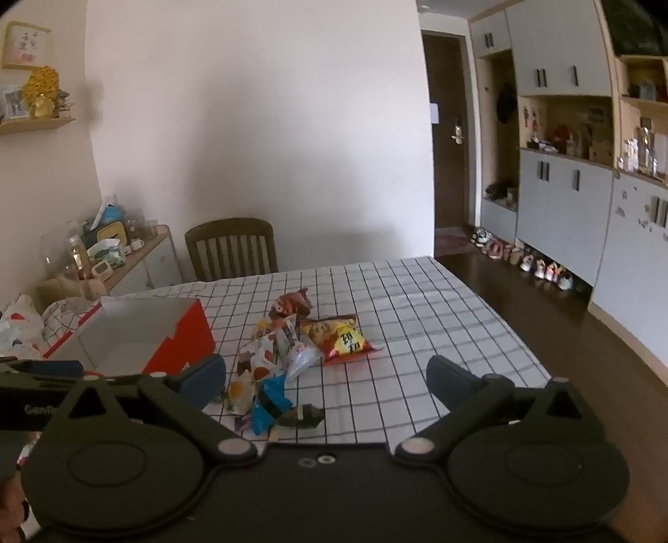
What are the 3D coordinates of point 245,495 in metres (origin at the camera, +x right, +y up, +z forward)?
(-0.014, -0.036, 0.043)

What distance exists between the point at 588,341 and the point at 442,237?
1.786 metres

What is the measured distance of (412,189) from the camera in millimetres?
1352

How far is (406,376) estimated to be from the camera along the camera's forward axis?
43.8 cm

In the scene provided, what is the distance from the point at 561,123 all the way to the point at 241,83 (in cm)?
237.8

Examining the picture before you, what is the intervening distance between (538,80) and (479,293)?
5.554ft

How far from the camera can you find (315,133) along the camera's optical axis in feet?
3.951

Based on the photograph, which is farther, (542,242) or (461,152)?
(461,152)

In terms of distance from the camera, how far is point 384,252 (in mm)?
1484

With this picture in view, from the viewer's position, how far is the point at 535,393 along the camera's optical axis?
71mm

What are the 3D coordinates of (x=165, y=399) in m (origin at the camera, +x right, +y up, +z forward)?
(-0.043, -0.030, 0.070)

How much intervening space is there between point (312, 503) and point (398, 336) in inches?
19.80

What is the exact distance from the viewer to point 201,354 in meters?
0.495

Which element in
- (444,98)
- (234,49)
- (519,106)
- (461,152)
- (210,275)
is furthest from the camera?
(461,152)

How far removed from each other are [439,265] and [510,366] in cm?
38.0

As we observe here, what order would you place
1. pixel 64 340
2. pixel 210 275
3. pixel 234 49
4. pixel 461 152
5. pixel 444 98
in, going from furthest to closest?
pixel 461 152, pixel 444 98, pixel 210 275, pixel 234 49, pixel 64 340

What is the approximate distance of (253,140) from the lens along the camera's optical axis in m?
1.194

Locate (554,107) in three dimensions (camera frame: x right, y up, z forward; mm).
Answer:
(1845, 1444, 1709)

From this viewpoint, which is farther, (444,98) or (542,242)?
(444,98)

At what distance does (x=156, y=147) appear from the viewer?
3.748 feet

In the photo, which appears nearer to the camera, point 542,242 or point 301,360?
point 301,360

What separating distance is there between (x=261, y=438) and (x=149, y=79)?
57.41 inches

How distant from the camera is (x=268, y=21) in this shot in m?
0.946
